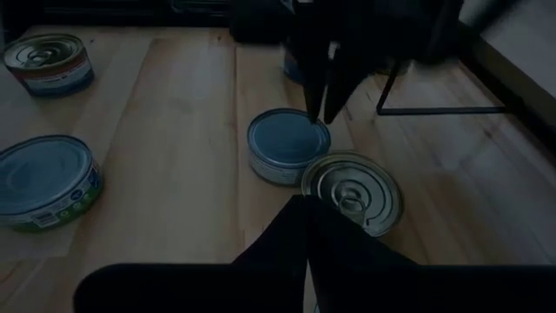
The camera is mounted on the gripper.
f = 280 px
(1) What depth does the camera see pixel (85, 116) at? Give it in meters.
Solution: I'd say 0.33 m.
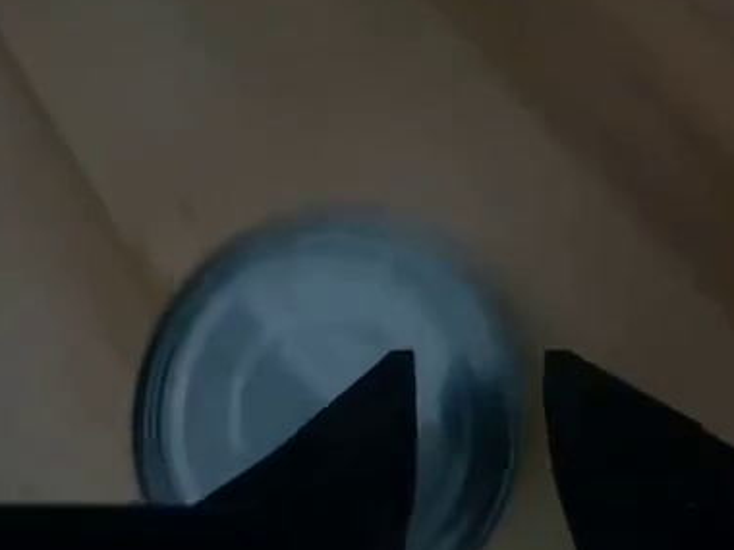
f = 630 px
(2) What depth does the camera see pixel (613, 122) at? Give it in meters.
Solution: I'd say 0.15 m.
